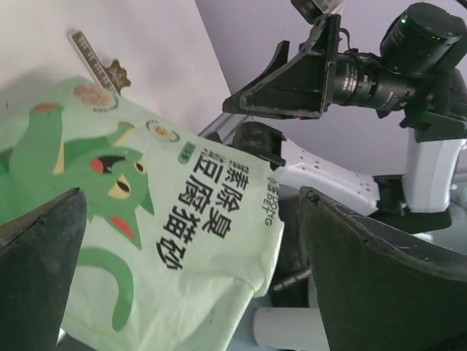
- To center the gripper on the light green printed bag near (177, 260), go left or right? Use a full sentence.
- To bring the tool in line with the light green printed bag, nudge it left.
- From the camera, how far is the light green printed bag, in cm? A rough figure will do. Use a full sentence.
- Measured from the camera, the light green printed bag is 28 cm away.
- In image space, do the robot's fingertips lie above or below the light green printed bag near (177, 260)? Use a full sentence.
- In the photo, the robot's fingertips are above the light green printed bag near (177, 260).
